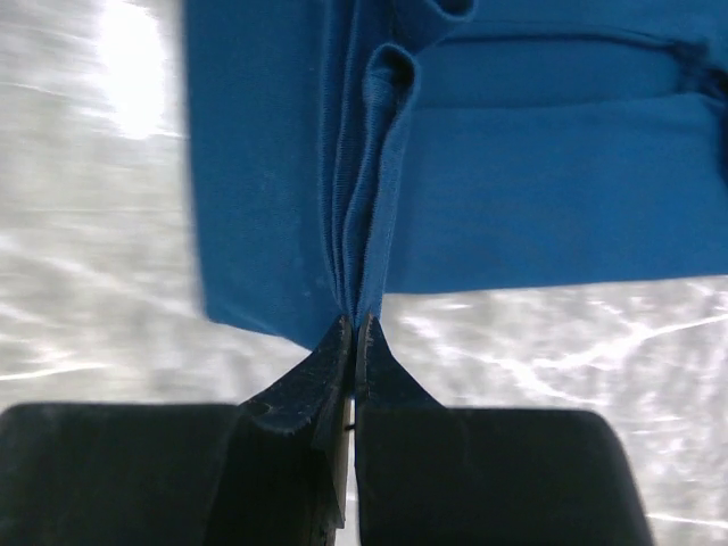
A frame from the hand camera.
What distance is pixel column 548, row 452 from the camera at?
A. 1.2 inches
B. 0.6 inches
A
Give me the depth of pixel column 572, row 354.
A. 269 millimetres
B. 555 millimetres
A
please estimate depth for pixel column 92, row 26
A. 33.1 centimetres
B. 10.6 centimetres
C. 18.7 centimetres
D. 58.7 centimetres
C
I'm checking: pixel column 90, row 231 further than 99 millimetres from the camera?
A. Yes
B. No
A
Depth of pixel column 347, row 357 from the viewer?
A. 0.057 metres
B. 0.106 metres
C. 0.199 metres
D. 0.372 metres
B
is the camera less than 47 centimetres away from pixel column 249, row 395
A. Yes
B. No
A
